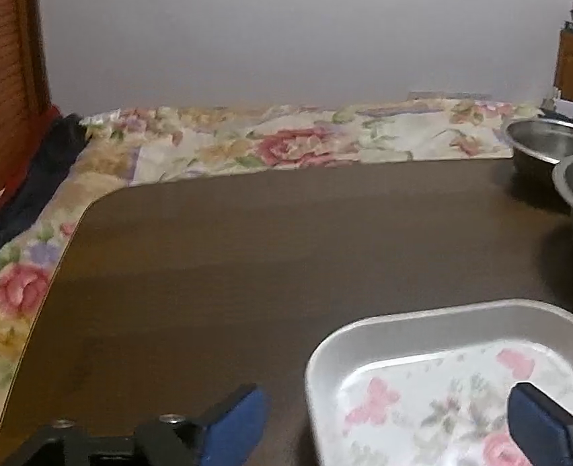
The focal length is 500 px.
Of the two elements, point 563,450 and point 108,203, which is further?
point 108,203

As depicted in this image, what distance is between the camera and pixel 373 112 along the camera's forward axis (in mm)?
1497

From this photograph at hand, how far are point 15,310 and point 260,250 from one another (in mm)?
517

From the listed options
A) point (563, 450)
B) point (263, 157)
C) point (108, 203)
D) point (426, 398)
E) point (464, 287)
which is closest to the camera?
point (563, 450)

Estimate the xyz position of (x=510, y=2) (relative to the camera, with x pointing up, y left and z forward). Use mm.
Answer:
(1128, -998, 2029)

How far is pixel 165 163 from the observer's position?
3.959ft

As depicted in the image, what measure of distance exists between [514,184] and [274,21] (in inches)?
73.38

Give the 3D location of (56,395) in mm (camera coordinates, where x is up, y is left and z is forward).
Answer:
(-89, 139, 260)

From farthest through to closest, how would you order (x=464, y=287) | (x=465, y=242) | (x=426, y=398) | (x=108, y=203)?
(x=108, y=203) > (x=465, y=242) > (x=464, y=287) > (x=426, y=398)

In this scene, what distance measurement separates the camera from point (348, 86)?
88.25 inches

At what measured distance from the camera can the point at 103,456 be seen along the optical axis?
0.091 meters

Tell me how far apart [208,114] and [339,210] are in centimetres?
118.0

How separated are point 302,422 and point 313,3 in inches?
83.03

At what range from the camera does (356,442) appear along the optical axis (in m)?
0.206

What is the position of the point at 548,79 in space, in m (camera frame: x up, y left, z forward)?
(0.819, -1.290, 2.216)

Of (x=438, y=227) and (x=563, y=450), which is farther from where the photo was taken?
(x=438, y=227)

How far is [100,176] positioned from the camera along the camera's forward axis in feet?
3.621

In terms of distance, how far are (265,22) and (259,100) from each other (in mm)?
364

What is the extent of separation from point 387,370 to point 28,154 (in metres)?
1.186

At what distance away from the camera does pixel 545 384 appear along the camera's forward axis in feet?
0.732

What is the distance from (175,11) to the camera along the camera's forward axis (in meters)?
2.013

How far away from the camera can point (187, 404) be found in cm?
25.1

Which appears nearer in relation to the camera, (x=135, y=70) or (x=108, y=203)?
(x=108, y=203)
